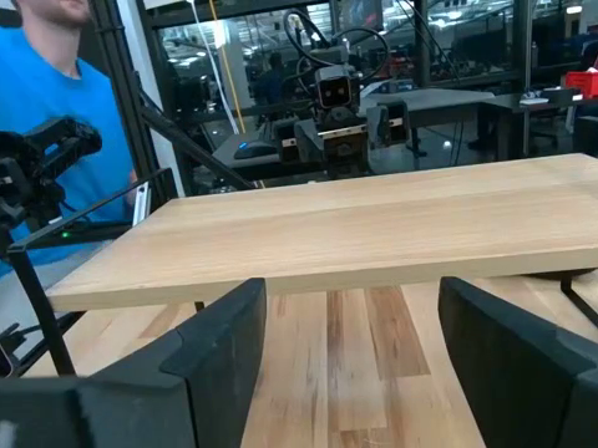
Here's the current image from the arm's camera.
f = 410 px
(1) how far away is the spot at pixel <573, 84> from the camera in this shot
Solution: 2.33 m.
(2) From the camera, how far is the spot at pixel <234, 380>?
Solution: 0.08 m.
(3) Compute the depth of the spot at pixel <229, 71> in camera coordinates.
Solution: 3.71 m.
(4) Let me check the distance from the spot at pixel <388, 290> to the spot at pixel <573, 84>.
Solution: 2.58 m.
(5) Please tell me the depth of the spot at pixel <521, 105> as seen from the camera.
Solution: 2.31 m.
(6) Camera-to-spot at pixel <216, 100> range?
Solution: 3.84 m.
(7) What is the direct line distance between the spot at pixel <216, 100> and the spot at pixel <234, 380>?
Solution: 4.02 m.
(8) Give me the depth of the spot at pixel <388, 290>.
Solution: 0.48 m.
